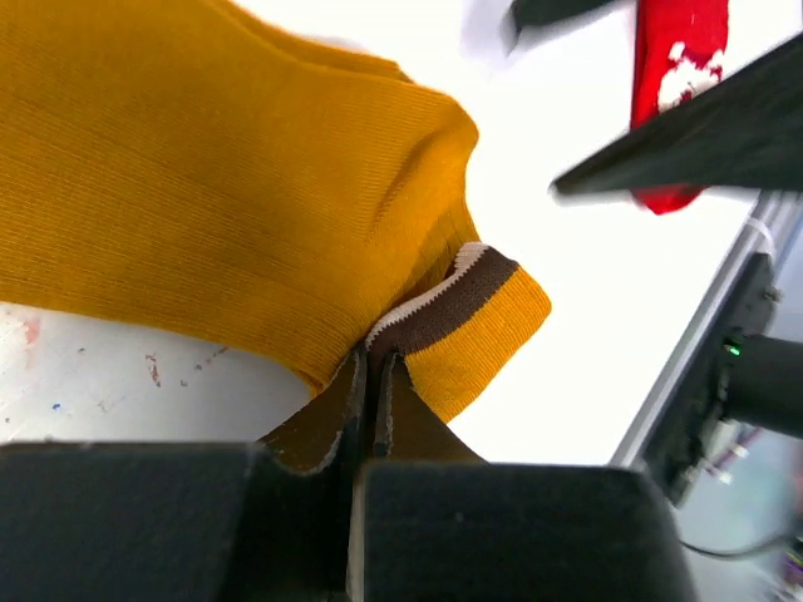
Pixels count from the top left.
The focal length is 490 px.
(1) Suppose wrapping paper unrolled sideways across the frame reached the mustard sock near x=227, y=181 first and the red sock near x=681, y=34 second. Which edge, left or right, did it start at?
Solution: Left.
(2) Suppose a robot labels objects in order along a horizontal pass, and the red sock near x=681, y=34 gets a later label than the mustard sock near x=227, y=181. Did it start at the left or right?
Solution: Left.
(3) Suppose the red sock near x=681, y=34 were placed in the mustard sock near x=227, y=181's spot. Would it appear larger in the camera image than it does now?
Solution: Yes.
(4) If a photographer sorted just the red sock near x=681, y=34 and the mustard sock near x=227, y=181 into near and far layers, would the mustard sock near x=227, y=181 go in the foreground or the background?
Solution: The foreground.
